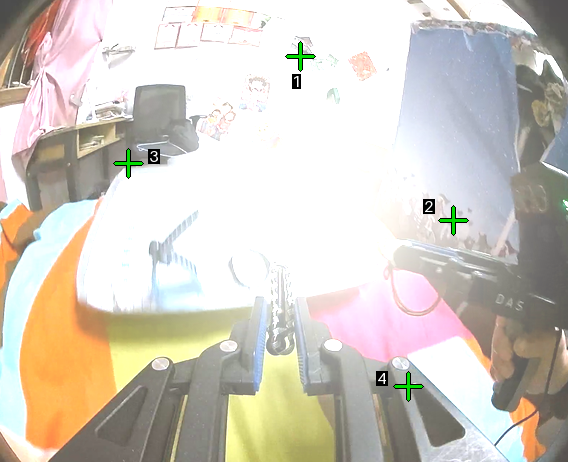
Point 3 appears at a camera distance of 162.8 cm.
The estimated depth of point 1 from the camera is 167.6 cm.
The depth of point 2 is 75.8 cm.
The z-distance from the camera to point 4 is 4.7 cm.
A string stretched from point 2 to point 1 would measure 197.0 cm.
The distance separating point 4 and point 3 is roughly 225.7 cm.
